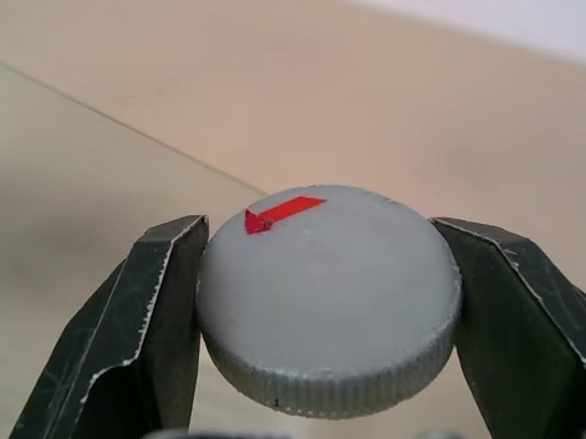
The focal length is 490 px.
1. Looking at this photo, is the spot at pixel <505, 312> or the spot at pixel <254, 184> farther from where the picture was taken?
The spot at pixel <254, 184>.
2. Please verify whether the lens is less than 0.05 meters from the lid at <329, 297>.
No.
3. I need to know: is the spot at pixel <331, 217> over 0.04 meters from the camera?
Yes.
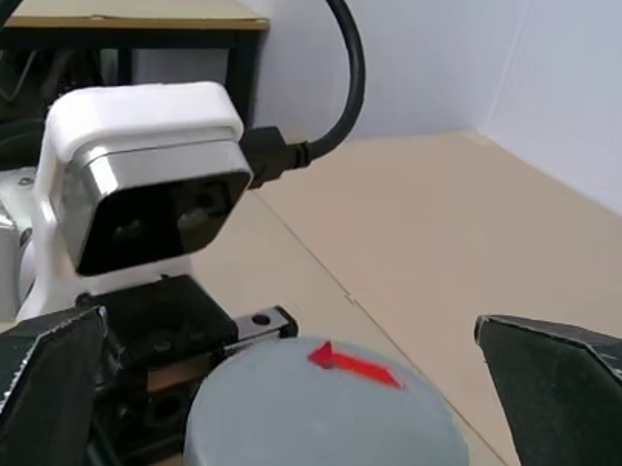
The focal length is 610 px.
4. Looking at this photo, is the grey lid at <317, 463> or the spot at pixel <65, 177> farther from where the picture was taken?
The spot at pixel <65, 177>.
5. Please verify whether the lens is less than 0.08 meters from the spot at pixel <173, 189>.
No.
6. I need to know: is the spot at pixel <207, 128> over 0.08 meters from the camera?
Yes.
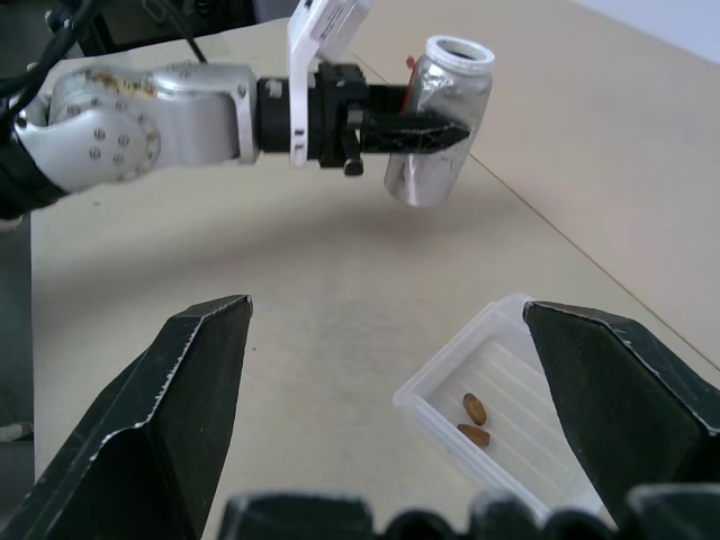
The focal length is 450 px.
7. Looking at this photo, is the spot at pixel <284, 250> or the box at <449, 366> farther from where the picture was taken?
The spot at pixel <284, 250>.
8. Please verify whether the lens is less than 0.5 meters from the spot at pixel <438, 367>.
Yes.
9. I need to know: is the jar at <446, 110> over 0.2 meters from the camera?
Yes.
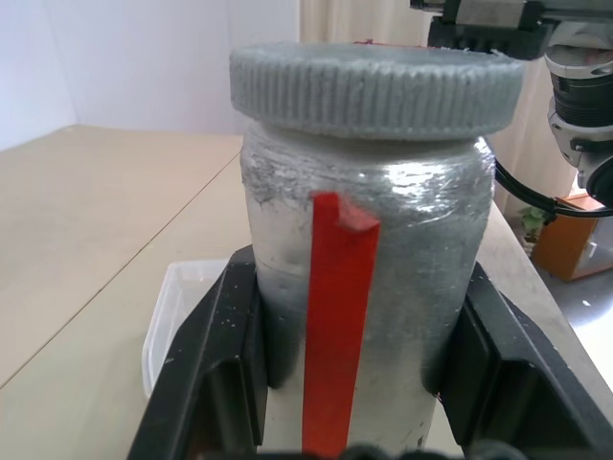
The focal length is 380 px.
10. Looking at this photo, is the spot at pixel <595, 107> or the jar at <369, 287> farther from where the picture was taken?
The spot at pixel <595, 107>.
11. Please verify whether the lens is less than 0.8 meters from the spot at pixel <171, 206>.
Yes.
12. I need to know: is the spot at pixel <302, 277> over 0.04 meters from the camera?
Yes.
